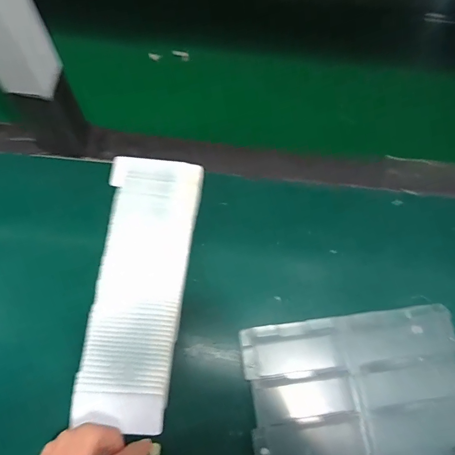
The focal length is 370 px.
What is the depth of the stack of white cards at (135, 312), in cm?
37.5
